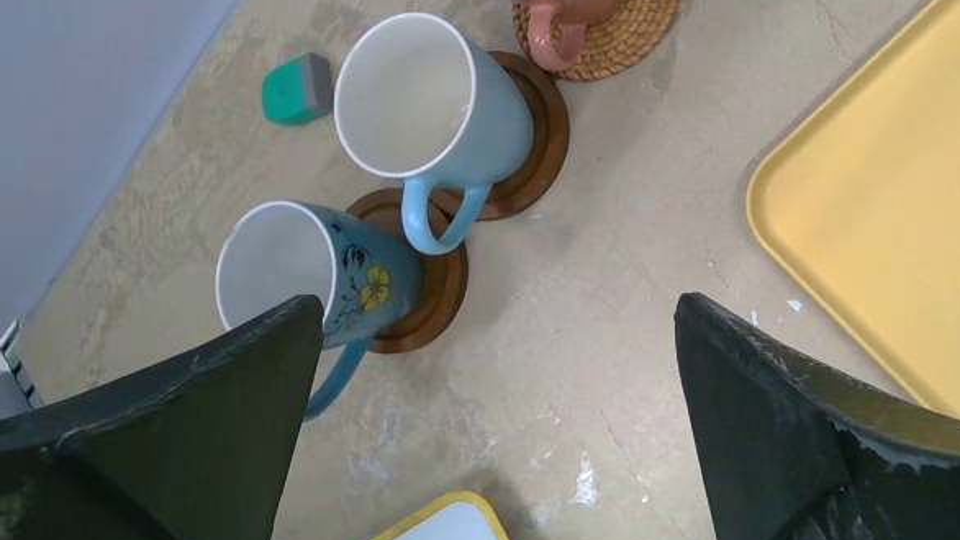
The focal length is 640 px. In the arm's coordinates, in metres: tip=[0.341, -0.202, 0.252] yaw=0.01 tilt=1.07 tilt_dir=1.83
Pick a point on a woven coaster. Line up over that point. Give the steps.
Woven coaster: at (620, 41)
Going straight down, the gripper lands at: (683, 317)
Offset right in the image ≈ -0.028 m
Offset up in the image ≈ 0.163 m
Image right, in the arm's axes = (cos(yaw), sin(yaw)) = (cos(0.01), sin(0.01)) = (1.000, 0.010)
Image up, in the arm's axes = (-sin(yaw), cos(yaw)) = (-0.010, 1.000)
Move = offset right * image right + offset up * image up = -0.028 * (1.000, 0.010) + 0.163 * (-0.010, 1.000) = (-0.030, 0.163) m
Goal = tip + move = (0.341, -0.202) + (-0.030, 0.163) = (0.311, -0.039) m
Length of the move = sqrt((-0.030)^2 + 0.163^2) = 0.166 m
Lined up to begin with (within 0.02 m)? 0.166 >= 0.02, so no
